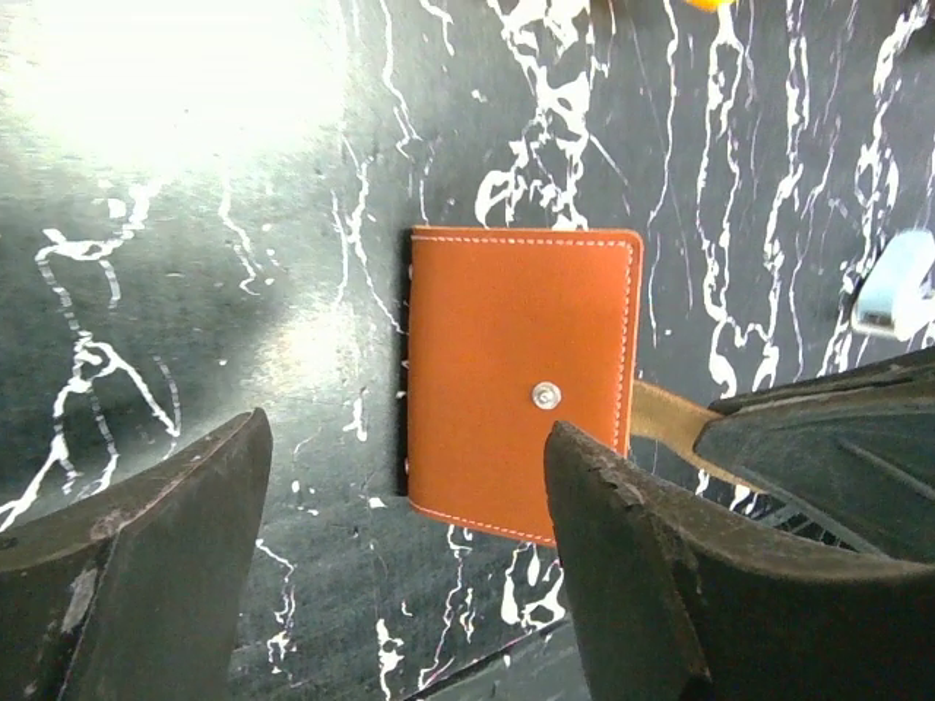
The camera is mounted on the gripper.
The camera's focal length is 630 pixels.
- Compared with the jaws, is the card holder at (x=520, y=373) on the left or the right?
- Right.
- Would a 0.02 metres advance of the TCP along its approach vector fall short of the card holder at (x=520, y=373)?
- Yes.
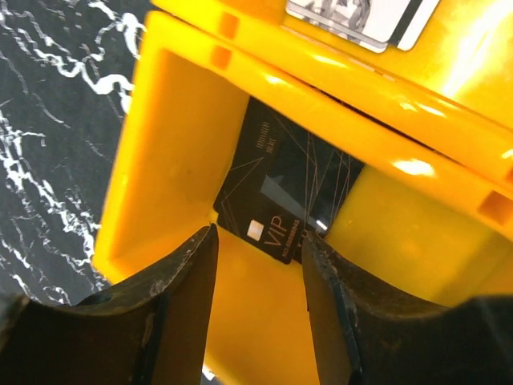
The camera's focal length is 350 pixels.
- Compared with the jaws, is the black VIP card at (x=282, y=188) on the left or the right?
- Right.
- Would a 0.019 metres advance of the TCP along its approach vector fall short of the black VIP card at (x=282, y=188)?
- Yes.
